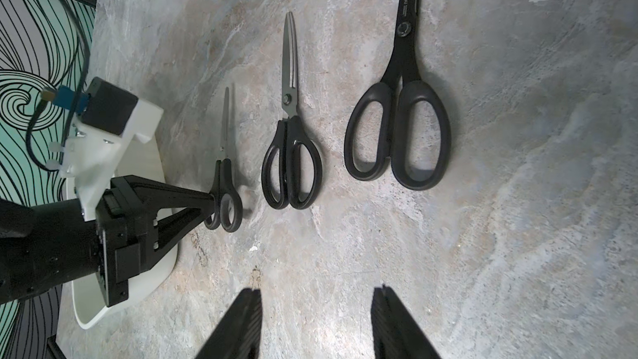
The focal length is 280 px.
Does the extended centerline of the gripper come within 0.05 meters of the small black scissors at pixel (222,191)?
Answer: no
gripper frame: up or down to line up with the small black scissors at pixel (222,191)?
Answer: Down.
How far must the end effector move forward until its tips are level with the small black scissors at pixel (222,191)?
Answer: Approx. 0.165 meters.
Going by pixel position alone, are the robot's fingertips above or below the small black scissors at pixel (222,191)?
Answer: Below.
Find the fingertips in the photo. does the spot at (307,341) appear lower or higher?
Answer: Lower.
